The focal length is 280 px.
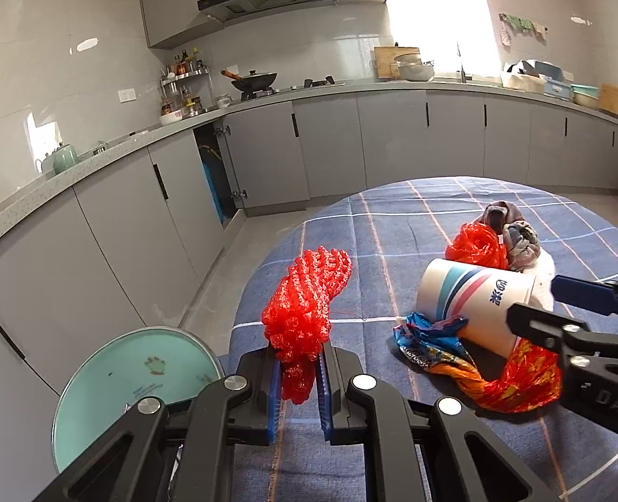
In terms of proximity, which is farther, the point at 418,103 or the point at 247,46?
the point at 247,46

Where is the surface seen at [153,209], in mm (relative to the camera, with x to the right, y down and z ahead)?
(-562, -153, 905)

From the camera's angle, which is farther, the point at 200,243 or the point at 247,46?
the point at 247,46

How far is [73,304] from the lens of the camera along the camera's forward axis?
519mm

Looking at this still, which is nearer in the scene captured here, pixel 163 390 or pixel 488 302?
pixel 488 302

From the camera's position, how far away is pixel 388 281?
26.8cm

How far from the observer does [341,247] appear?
0.32 m

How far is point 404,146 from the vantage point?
1.60 meters

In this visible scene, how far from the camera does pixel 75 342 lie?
502 mm

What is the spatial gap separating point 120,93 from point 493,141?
2.43 metres

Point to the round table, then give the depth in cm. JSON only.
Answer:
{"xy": [388, 216], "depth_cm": 37.4}

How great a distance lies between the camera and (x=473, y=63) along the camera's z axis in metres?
1.60

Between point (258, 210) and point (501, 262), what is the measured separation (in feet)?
5.92

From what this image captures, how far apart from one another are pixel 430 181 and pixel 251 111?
1412mm

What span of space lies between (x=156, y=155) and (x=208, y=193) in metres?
0.44

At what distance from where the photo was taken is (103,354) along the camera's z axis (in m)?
0.25

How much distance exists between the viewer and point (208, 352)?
232mm

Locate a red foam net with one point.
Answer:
[306, 302]

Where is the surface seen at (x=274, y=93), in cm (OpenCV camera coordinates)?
(-21.3, -103.3, 163.4)

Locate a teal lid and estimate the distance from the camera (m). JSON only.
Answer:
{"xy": [137, 380], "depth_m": 0.282}
